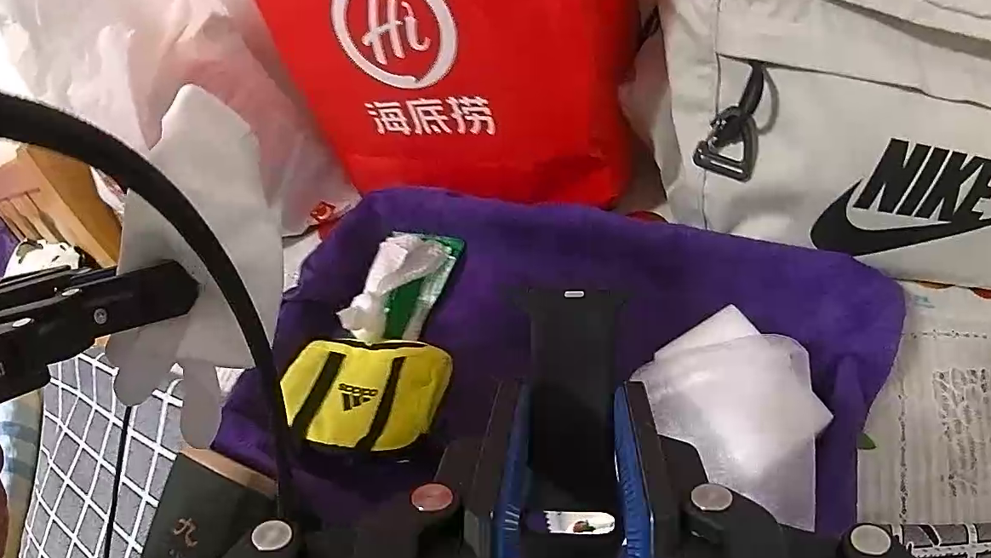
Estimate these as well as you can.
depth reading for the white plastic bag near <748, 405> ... 21.7 cm
